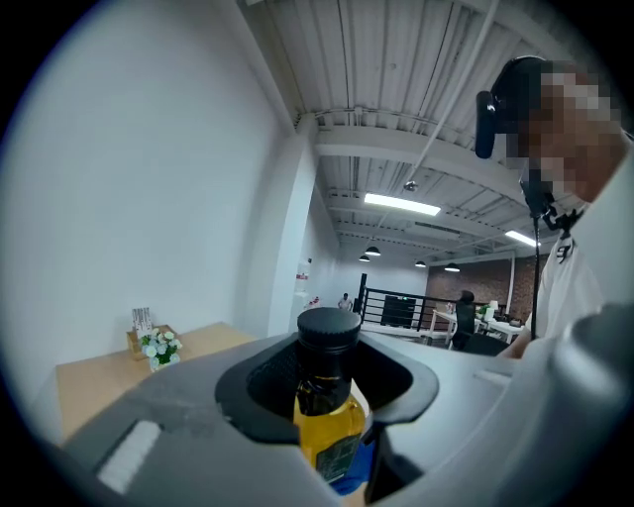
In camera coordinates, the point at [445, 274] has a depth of 183 inches.
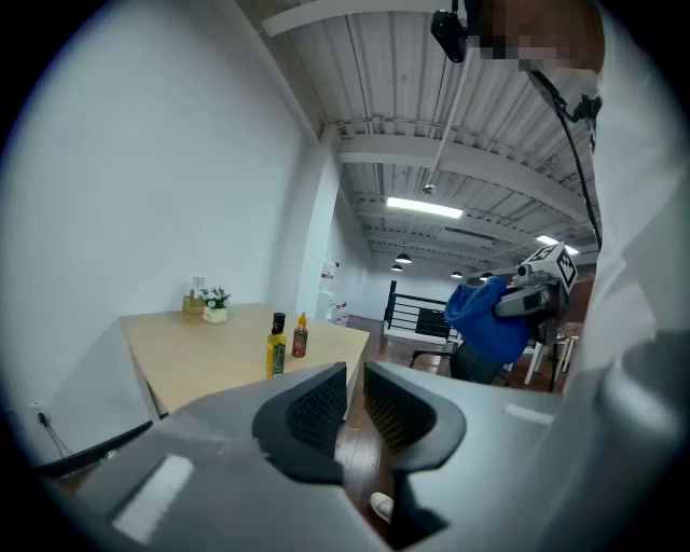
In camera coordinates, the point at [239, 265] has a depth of 43 inches.
